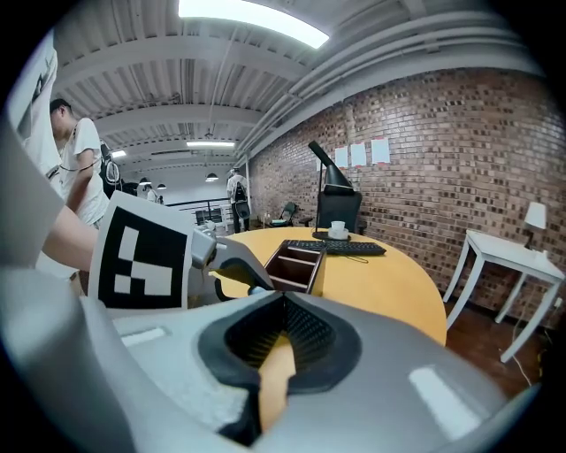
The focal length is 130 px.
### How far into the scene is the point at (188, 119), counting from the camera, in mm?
Depth: 1866 mm.

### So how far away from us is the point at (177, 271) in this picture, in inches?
3.0 in or so.

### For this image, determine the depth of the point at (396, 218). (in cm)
The point at (396, 218) sits about 124.7 cm away.

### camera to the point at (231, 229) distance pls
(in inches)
Somewhere near 156.0 in.

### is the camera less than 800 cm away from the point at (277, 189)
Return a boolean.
True

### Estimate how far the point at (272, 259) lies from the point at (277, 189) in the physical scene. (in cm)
Looks like 314.5 cm.

